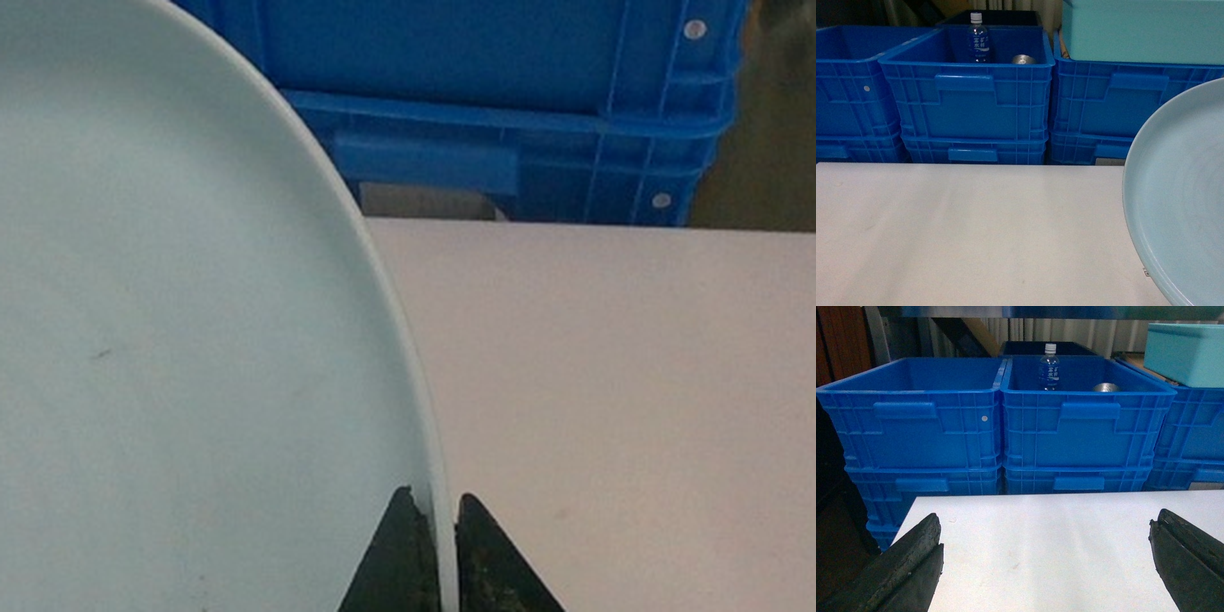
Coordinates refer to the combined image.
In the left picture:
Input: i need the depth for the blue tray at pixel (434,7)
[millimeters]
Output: 455 mm
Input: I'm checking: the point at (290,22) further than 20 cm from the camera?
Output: yes
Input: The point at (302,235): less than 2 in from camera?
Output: no
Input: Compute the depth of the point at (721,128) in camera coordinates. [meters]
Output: 0.482 m
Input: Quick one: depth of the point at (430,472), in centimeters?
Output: 9.4 cm
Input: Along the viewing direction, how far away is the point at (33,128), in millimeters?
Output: 132 mm
